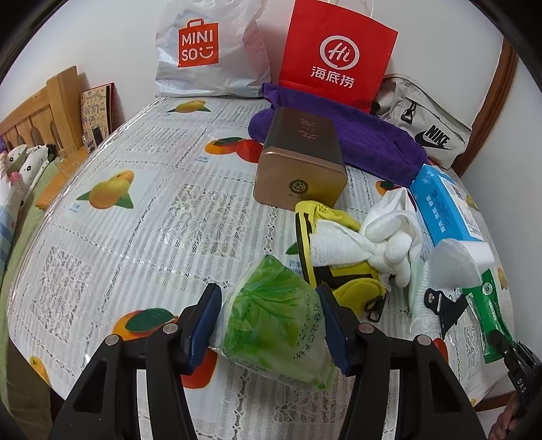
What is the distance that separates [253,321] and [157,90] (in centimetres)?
51.7

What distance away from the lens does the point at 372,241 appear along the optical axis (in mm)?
165

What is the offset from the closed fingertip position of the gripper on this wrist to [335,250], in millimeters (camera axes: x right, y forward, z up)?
(54, 29, 22)

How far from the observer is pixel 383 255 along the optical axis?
158 millimetres

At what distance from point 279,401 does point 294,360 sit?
0.216 ft

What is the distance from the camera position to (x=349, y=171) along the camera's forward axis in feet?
0.898

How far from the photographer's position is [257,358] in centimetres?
7.8

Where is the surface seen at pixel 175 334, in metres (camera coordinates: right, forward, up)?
(-0.036, 0.069, -0.039)

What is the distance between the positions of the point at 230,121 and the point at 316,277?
284 millimetres

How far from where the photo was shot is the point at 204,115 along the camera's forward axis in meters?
0.306

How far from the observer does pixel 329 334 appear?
3.29 inches

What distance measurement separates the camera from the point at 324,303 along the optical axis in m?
0.095

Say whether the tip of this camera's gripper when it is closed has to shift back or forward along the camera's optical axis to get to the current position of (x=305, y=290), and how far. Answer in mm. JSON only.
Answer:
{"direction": "back", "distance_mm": 34}

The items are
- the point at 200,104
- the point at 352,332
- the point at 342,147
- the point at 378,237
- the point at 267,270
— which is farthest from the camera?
the point at 200,104

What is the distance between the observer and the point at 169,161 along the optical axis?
0.224m

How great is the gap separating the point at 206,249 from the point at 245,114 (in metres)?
0.281

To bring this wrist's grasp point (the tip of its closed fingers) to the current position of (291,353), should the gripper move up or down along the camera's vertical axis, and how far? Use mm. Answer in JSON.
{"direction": "down", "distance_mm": 19}

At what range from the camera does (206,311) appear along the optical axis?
8.4cm

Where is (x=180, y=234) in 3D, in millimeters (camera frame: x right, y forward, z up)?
(-76, 171, 0)

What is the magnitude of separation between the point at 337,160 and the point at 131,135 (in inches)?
12.00

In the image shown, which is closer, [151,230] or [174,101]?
[151,230]

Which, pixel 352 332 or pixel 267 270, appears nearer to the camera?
pixel 352 332

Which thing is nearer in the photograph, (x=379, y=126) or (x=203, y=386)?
(x=203, y=386)

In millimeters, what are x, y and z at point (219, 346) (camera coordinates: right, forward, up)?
(-20, 76, -46)

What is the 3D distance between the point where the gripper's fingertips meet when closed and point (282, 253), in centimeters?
5.4

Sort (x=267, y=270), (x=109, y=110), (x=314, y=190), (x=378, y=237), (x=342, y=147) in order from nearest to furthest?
(x=267, y=270) < (x=378, y=237) < (x=314, y=190) < (x=342, y=147) < (x=109, y=110)
